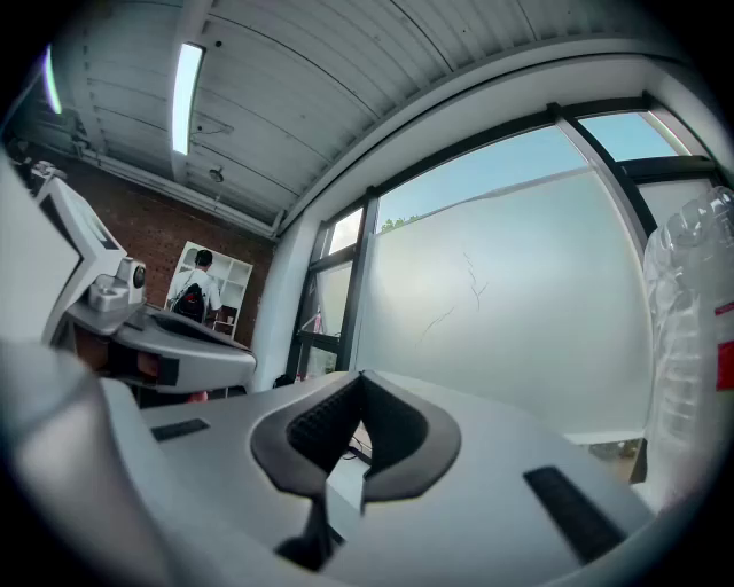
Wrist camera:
Prompt: What is the distance between the camera and point (x=304, y=181)?
(A) 14.4 feet
(B) 6.6 feet
Response: B

Prompt: Which one is less deep in the scene, point (x=276, y=303) or point (x=346, y=156)?
(A) point (x=346, y=156)
(B) point (x=276, y=303)
Response: A

Prompt: Is point (x=241, y=188) at a shallower depth than point (x=268, y=337)?
(A) Yes
(B) No
Response: B

Prompt: Please tell me the depth of point (x=237, y=372) as seen from the camera.
(A) 0.3 feet
(B) 2.5 feet
(C) 0.7 feet
(D) 1.3 feet
Response: A

Prompt: I want to know how far point (x=305, y=328) is from point (x=237, y=372).
(A) 9.0 feet
(B) 6.4 feet
Response: B

Prompt: How far is point (x=305, y=328) from where the picture was taken?
(A) 11.2 feet
(B) 6.3 feet
Response: B

Prompt: Report the point-to-point distance between point (x=304, y=181) and point (x=268, y=337).
(A) 4.3 feet
(B) 6.5 feet
(C) 10.0 feet
(D) 2.8 feet
Response: B

